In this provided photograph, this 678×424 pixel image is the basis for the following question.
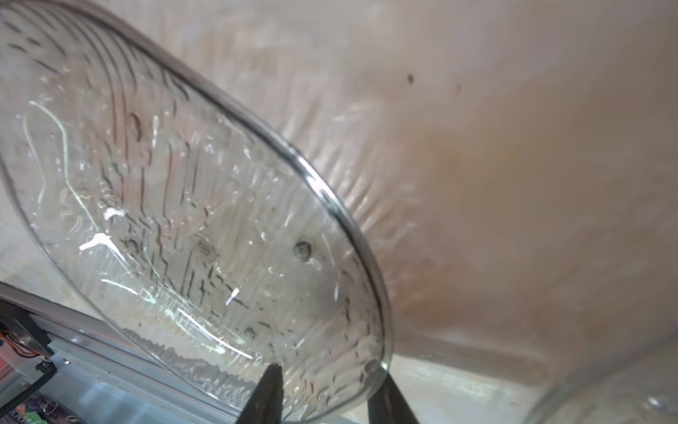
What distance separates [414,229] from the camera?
2.89 inches

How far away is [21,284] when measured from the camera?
230 millimetres

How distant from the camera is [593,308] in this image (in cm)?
6.8

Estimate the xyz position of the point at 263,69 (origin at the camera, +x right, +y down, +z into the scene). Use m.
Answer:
(-0.017, -0.031, 0.064)

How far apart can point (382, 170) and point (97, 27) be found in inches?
3.19

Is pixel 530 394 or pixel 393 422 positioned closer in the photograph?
pixel 393 422

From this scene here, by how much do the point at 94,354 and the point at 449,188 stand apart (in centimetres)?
35.8

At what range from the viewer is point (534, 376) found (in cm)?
8.4

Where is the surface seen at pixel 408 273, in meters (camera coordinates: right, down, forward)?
(0.019, 0.016, 0.081)

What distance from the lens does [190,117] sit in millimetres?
74

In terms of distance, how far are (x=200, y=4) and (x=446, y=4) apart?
5.1 centimetres

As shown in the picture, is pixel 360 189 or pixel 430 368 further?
pixel 430 368

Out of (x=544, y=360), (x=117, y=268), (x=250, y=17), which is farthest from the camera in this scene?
(x=117, y=268)

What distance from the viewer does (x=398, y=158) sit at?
0.065 metres

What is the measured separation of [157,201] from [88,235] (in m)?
0.067

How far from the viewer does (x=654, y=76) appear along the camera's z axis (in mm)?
46

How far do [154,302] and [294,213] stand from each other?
0.107 m

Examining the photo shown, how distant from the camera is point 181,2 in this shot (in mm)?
63

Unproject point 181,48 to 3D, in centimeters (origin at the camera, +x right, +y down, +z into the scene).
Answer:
(-3.9, -3.7, 6.7)

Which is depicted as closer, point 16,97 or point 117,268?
point 16,97

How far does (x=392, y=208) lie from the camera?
0.238ft

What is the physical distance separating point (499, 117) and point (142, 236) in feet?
0.412

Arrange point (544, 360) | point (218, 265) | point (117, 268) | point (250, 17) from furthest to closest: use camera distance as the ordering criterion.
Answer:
point (117, 268), point (218, 265), point (544, 360), point (250, 17)
